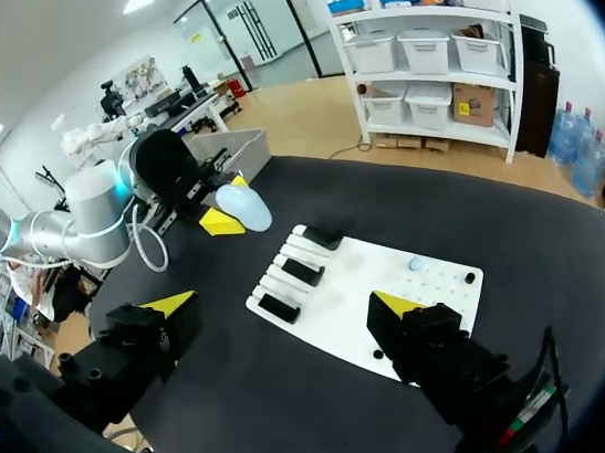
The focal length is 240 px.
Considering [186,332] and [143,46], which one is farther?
[143,46]

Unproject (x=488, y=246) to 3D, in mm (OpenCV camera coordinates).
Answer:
(261, 33, 251)

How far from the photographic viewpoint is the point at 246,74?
362.7cm

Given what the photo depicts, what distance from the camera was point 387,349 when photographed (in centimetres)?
8.3

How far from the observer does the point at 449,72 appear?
3.067 feet

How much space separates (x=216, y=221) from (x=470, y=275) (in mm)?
294

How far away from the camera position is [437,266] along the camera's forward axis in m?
0.263

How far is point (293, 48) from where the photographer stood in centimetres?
290.1

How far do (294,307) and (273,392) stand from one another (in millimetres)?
121

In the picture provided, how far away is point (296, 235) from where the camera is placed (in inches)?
14.74

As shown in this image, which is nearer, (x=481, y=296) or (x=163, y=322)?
(x=163, y=322)

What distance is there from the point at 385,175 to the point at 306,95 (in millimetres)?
2919

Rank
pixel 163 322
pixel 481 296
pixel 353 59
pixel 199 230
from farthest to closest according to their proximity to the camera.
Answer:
1. pixel 353 59
2. pixel 199 230
3. pixel 481 296
4. pixel 163 322

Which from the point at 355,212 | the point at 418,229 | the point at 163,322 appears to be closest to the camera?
the point at 163,322

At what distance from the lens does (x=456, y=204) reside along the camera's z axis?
12.26 inches

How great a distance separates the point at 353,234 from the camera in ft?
1.154

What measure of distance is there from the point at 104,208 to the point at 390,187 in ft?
1.554

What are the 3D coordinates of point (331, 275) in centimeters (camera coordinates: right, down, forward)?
(3.9, 6.7, 31.1)

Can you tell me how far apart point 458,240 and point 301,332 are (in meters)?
0.247

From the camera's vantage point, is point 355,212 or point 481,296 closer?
point 481,296

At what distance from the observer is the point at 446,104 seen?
3.607 feet

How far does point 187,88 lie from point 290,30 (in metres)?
1.869

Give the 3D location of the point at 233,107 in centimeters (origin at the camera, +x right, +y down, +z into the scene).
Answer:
(-108.6, -189.8, 328.7)
